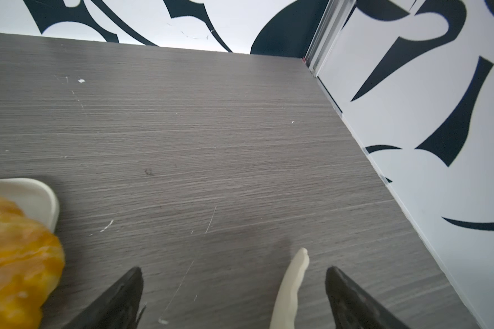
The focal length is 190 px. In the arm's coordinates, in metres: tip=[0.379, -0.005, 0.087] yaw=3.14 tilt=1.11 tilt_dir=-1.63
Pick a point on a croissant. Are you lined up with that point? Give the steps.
Croissant: pixel (21, 251)
Spot straight below the gripper: (222, 293)
Gap right in the picture ≈ -0.126 m
Gap up in the picture ≈ 0.016 m
Picture right, in the arm's axes = (cos(yaw), sin(yaw)) = (cos(3.14), sin(3.14)) = (-1.000, 0.002)
Picture up, in the arm's axes = (-sin(yaw), cos(yaw)) = (-0.002, -1.000)
Move = gap right × picture right + gap up × picture up = -0.126 × (-1.000, 0.002) + 0.016 × (-0.002, -1.000) = (0.126, -0.016) m
Goal = tip + move = (0.379, -0.005) + (0.126, -0.016) = (0.505, -0.021) m
Distance to move = √(0.126² + (-0.016)²) = 0.127 m
Lined up (within 0.02 m)? 0.127 ≥ 0.02, so no
